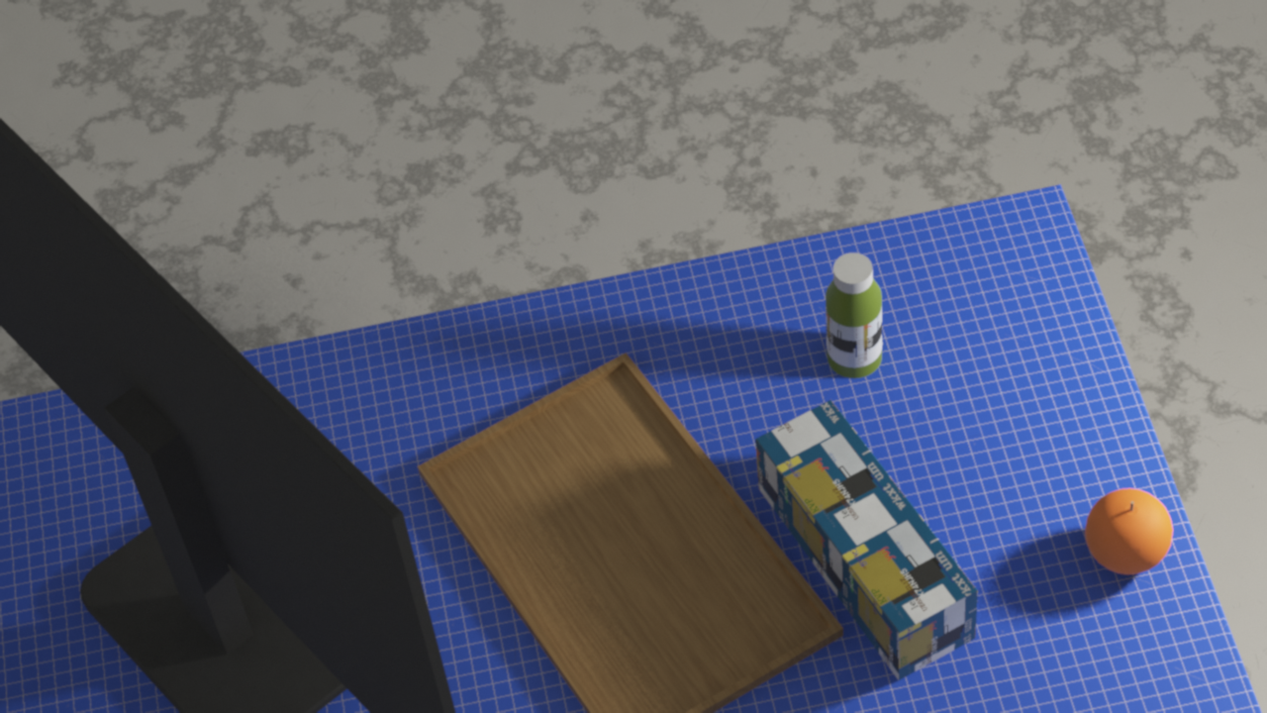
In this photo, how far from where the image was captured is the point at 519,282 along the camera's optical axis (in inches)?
123.08

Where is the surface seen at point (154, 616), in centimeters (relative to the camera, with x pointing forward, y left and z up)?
(211.8, 36.6, -19.9)

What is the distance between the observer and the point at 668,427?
86.34 inches

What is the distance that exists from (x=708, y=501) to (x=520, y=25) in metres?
1.328

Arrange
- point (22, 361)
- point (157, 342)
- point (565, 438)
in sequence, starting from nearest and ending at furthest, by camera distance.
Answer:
1. point (157, 342)
2. point (565, 438)
3. point (22, 361)

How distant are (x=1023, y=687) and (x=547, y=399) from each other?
44.6cm

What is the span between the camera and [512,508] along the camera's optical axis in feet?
7.084

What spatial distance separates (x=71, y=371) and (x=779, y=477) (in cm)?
53.4

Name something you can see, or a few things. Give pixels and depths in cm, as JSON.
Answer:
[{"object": "tray", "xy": [629, 550], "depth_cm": 212.9}, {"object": "box", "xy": [866, 540], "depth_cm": 203.8}]

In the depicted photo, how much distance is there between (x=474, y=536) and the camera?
7.012ft

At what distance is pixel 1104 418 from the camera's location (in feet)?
7.119

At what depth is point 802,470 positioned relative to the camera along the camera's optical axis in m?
2.078

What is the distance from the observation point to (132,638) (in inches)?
82.99

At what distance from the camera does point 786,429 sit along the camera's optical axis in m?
2.102

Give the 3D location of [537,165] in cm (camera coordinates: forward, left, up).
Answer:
(322.5, 11.1, 22.2)

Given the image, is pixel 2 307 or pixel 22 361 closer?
pixel 2 307

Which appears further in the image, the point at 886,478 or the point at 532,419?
the point at 532,419

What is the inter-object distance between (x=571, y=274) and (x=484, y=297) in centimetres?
10.2
